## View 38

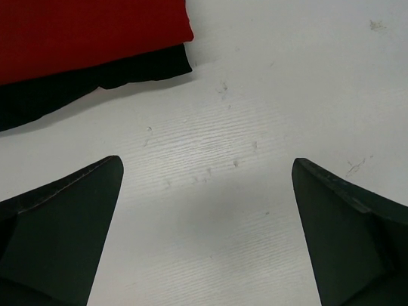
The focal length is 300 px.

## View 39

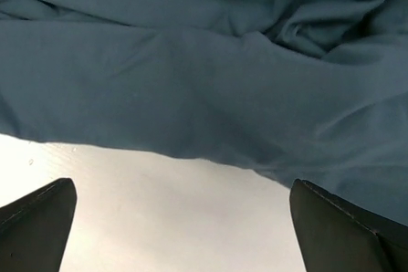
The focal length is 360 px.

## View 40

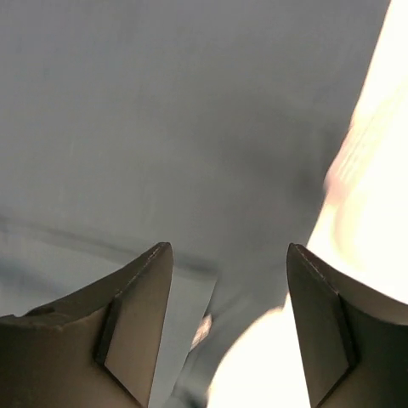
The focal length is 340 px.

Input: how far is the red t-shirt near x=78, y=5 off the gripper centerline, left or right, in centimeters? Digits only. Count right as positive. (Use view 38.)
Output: -11.9
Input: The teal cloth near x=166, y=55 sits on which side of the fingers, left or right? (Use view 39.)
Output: left
